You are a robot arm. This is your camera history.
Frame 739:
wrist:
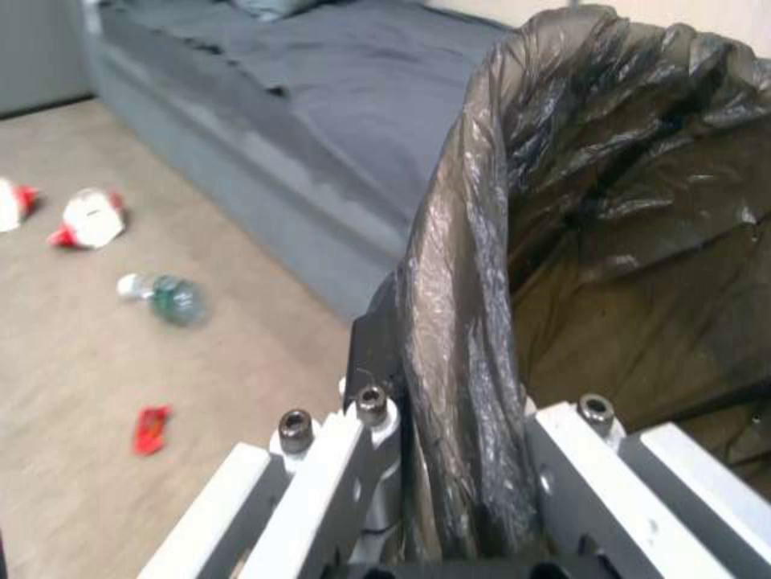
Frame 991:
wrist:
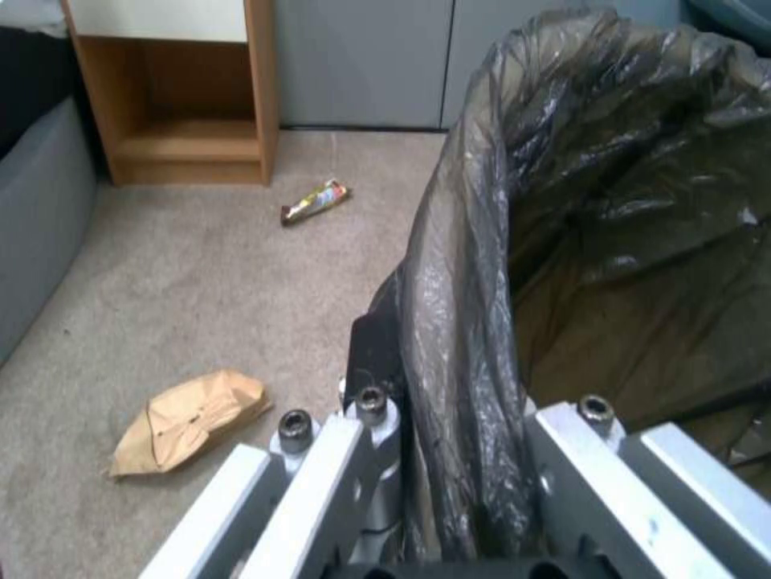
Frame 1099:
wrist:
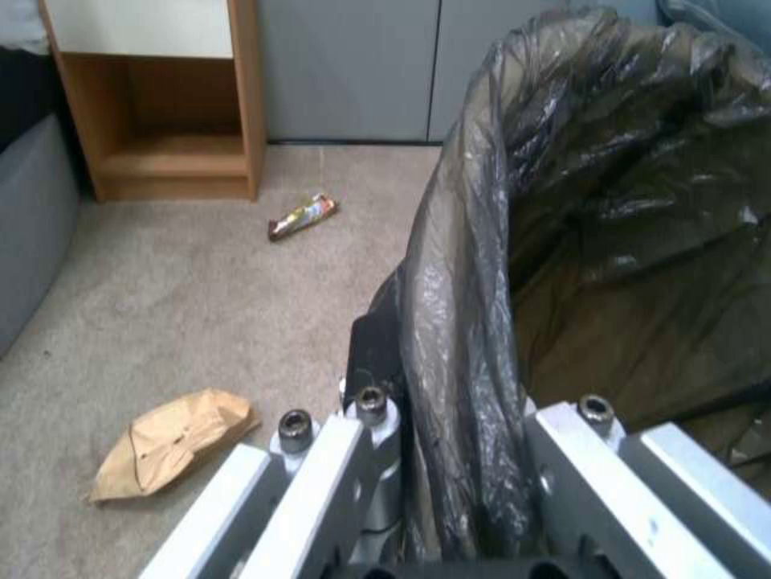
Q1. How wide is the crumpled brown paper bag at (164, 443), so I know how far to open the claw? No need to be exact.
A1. 9 centimeters

